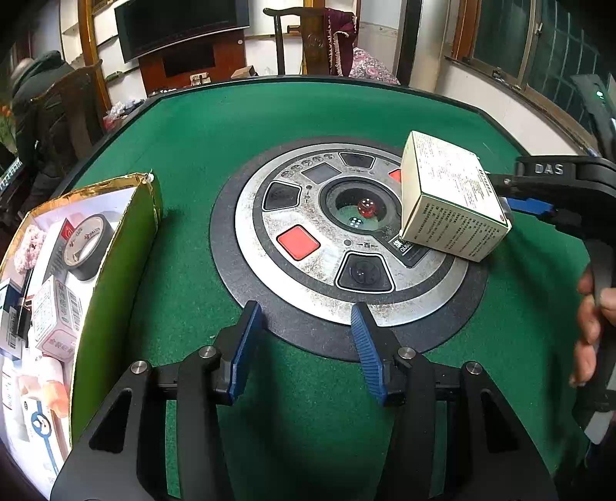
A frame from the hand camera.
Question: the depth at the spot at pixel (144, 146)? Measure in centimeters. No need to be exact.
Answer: 25

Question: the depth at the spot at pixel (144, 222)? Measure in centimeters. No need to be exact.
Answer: 14

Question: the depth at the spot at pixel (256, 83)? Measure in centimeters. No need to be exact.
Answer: 40

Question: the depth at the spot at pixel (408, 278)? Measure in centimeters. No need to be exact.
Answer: 14

